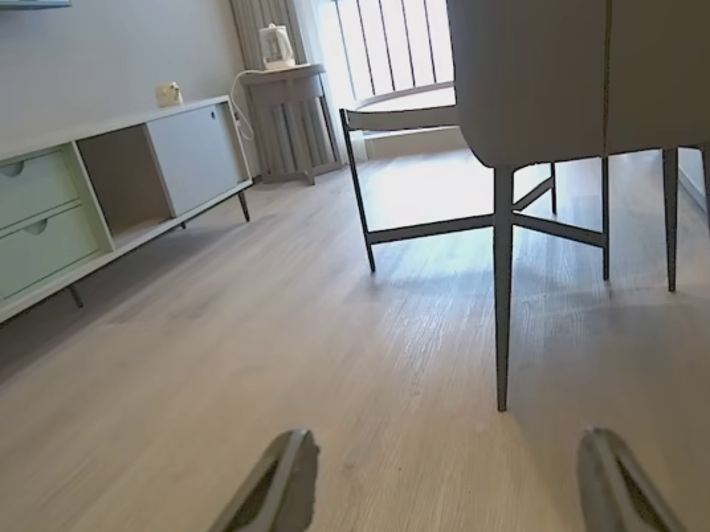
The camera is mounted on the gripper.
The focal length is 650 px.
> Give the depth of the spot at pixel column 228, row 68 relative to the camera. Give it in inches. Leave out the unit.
151.2
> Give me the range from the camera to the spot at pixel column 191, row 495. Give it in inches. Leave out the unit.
42.2
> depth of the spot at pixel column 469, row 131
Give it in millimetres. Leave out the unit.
1013
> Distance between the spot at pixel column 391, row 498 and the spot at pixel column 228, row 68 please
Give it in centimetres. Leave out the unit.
330.9
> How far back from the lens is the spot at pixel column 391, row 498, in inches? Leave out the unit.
37.1
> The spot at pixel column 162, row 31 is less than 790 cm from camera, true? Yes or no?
yes
